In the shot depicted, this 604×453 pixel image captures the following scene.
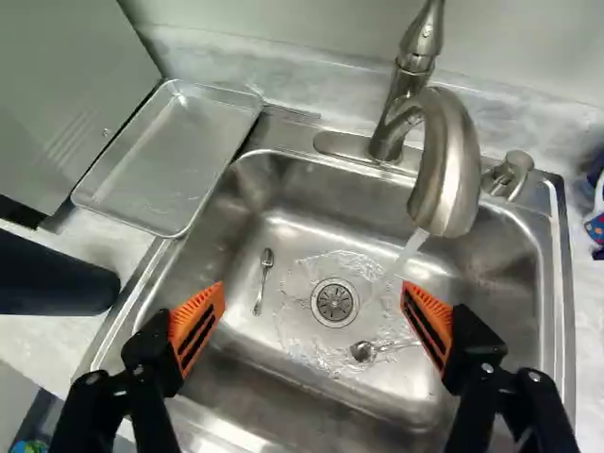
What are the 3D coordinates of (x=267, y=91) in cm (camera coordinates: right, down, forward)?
(-8.9, -29.3, 44.7)

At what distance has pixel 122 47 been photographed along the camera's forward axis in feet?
1.204

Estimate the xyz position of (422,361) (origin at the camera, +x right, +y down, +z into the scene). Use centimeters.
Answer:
(22.7, 25.8, 45.6)

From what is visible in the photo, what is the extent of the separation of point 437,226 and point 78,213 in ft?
1.791

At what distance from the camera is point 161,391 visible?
0.100m

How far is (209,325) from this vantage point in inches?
6.26

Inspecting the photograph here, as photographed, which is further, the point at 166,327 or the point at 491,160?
the point at 491,160

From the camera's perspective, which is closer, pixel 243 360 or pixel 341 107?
pixel 341 107

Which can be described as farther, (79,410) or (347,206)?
(347,206)

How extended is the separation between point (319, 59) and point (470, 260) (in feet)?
1.502

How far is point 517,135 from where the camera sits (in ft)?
1.198

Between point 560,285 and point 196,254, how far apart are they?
0.566 m

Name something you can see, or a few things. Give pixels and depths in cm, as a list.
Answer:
- faucet (448, 160): 16.3 cm
- drain (335, 301): 51.6 cm
- metal tray (175, 151): 42.4 cm
- sink (244, 363): 45.8 cm

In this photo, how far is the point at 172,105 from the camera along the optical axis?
468 mm

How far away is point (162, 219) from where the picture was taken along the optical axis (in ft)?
1.194

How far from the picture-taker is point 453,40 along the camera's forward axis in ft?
1.008

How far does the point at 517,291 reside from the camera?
1.104 feet

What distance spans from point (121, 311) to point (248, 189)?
0.294 meters
